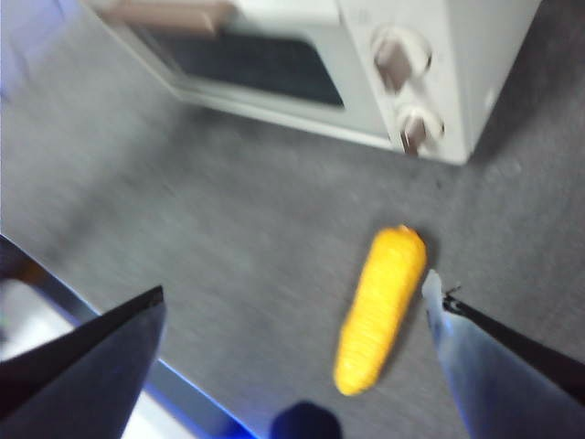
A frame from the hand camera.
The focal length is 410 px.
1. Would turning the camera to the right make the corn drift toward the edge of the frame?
No.
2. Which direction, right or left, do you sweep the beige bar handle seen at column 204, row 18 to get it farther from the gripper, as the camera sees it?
Left.
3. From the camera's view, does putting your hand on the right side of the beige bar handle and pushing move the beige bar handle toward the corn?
No.
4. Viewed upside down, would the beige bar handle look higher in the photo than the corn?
No.
